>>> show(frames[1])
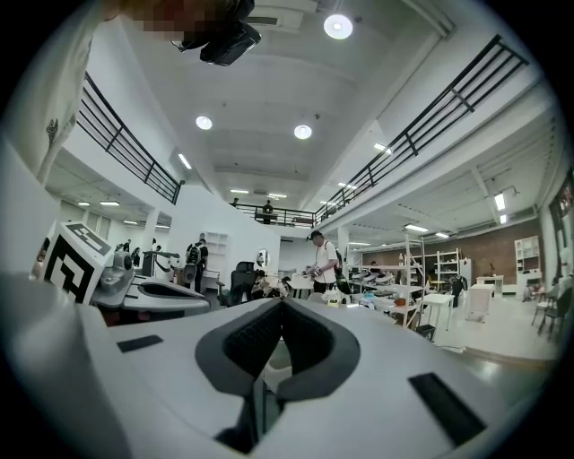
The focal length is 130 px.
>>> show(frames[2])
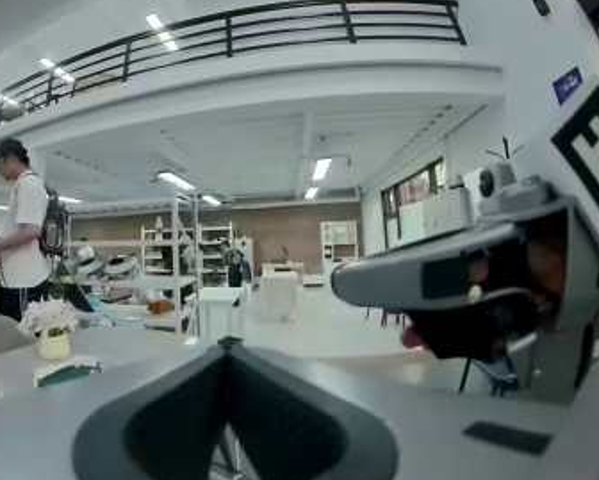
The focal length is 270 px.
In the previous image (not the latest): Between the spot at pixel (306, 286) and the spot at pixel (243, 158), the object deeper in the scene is the spot at pixel (243, 158).
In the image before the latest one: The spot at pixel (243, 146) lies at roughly seventeen feet from the camera.
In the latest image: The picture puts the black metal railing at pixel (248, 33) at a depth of eight feet.
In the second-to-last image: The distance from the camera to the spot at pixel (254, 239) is fourteen feet.
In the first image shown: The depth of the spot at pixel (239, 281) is seven feet.
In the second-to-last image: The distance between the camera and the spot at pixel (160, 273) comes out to nine feet.
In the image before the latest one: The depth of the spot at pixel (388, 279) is eight feet.
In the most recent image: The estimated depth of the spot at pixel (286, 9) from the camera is eight feet.
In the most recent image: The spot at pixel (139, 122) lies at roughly seven feet from the camera.
